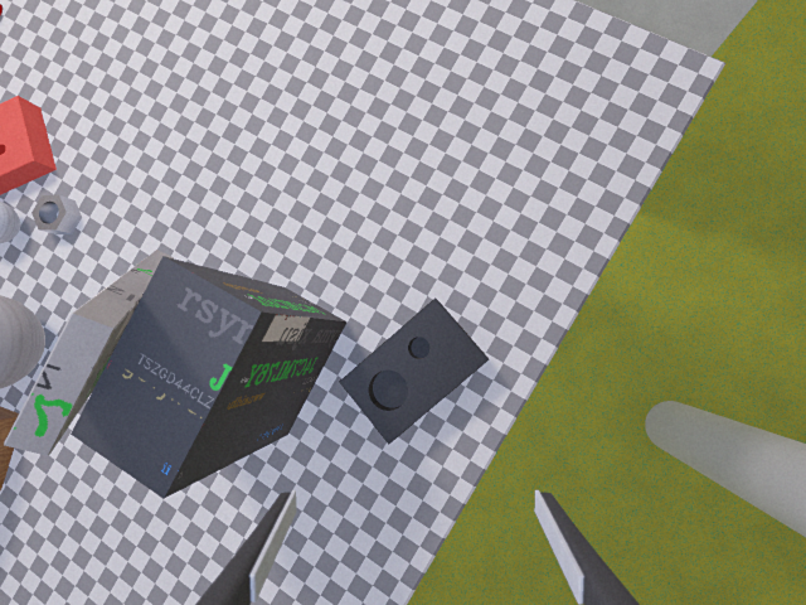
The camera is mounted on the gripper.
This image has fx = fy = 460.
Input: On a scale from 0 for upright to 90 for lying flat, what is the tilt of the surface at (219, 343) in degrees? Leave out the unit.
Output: 90
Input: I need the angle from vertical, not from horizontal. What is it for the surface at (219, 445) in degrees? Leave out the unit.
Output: 0
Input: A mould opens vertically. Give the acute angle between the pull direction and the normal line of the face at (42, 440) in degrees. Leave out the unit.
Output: 35
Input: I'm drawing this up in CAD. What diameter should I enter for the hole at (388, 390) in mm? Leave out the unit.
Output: 24
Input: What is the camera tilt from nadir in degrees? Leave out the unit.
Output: 10
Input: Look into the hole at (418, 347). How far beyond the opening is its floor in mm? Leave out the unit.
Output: 13
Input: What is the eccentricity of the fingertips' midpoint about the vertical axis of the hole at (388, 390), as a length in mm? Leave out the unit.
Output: 38
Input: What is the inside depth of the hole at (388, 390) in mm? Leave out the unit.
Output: 11
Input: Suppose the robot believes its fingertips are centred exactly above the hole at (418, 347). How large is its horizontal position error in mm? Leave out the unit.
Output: 45
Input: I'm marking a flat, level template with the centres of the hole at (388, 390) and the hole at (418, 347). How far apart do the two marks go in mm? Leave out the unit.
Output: 31
